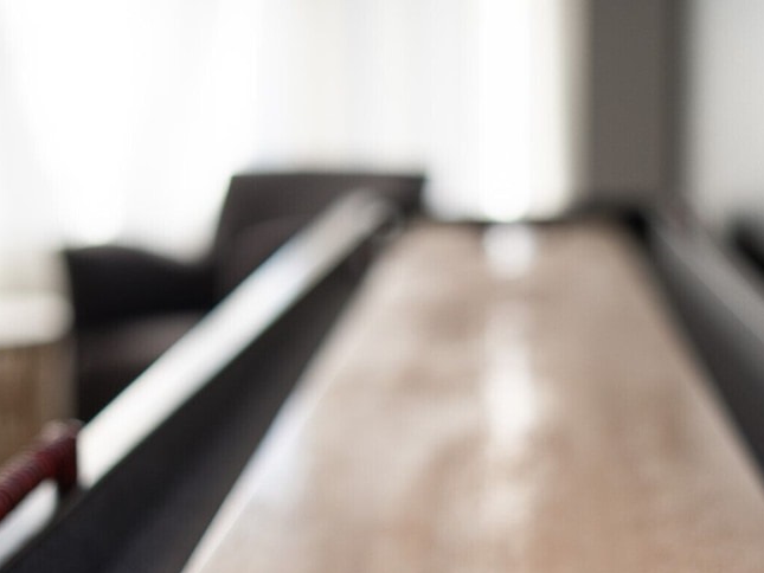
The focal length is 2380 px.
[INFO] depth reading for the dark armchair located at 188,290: 16 feet
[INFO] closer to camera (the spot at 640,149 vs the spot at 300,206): the spot at 300,206
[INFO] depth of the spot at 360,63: 19 feet
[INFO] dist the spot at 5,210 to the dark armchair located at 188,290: 3 feet
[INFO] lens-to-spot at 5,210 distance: 18 feet
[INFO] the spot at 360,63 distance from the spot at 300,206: 3 feet
